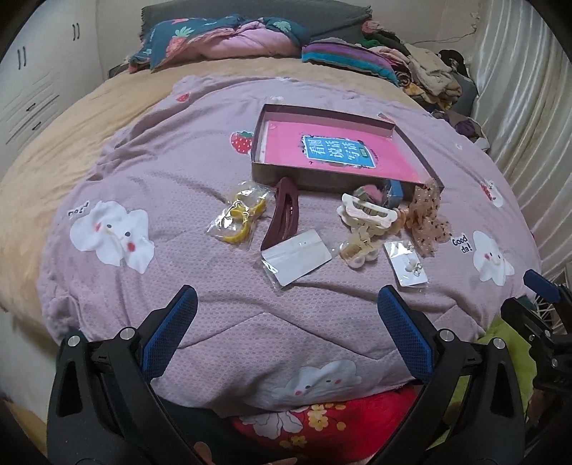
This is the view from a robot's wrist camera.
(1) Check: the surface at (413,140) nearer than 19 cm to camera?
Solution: no
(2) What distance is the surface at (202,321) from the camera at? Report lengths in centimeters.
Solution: 18 cm or so.
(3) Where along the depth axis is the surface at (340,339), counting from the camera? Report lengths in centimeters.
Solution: The camera is 19 cm from the surface at (340,339).
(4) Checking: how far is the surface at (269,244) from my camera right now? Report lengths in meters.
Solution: Roughly 0.22 m.
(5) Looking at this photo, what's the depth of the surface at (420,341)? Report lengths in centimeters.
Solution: Approximately 6 cm.
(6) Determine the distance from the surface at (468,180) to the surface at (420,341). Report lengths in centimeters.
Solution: Somewhere around 54 cm.
